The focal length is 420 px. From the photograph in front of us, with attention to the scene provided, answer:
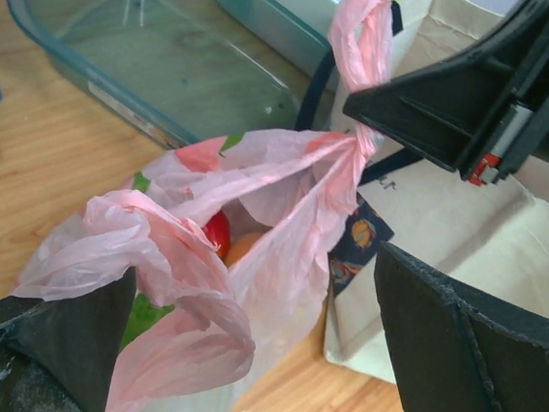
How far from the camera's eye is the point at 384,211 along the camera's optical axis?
37.3cm

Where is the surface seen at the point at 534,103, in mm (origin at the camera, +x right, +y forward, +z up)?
(137, 223, 54)

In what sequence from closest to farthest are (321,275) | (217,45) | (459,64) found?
1. (459,64)
2. (321,275)
3. (217,45)

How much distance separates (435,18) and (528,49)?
0.783ft

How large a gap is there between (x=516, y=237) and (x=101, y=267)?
28.0cm

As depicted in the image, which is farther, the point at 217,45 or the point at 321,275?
the point at 217,45

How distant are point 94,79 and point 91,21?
6.73 inches

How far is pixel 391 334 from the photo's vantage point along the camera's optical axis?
13.1 cm

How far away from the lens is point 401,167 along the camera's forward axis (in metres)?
0.347

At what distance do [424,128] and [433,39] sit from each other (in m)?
0.236

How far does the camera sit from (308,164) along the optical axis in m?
0.274

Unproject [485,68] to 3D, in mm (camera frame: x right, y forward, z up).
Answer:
(113, 227, 74)

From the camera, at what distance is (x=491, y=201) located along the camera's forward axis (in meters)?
0.299

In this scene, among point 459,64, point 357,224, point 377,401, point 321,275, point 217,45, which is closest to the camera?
point 459,64

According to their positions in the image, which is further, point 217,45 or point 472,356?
point 217,45

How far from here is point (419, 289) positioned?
4.33 inches

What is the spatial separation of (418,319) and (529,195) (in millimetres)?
219

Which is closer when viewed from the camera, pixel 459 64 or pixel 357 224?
pixel 459 64

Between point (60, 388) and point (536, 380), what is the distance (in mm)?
91

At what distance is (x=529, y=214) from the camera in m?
0.285

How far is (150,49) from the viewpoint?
530 millimetres

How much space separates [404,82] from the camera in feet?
0.818

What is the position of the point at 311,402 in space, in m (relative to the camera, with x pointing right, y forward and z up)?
(0.037, 0.433, -0.202)
